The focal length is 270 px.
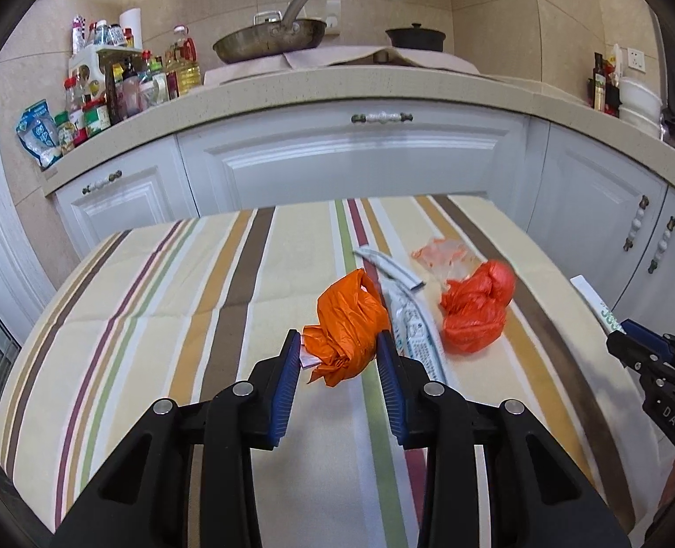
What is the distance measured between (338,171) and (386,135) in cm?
12.2

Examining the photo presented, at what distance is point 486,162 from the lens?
1.780ft

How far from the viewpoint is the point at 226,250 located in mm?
337

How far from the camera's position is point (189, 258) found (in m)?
0.330

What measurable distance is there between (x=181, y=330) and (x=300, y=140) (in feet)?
1.283

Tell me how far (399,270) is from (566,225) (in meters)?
0.536

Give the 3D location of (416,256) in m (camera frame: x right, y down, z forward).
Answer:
(0.088, -0.019, 0.295)

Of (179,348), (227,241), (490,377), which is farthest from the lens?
(227,241)

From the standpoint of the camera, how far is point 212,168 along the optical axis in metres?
0.463

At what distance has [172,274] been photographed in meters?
0.304

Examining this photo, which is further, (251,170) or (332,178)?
(332,178)

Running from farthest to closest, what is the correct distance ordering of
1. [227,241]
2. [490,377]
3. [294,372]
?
[227,241], [490,377], [294,372]

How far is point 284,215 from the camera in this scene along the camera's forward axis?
0.398 metres

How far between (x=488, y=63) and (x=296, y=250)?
97.6 centimetres

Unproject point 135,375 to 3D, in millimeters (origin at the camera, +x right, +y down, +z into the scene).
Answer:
(-188, 95, 188)

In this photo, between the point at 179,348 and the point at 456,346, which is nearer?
the point at 456,346

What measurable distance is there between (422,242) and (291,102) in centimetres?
33.6

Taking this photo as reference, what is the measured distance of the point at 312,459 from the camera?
0.142 m

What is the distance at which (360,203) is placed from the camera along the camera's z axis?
412mm

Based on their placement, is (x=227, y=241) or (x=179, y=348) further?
(x=227, y=241)

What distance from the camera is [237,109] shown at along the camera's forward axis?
1.264 ft

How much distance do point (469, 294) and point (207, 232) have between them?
14.31 inches

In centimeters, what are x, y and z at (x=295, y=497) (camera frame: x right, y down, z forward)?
(-2.6, 13.6, 12.2)
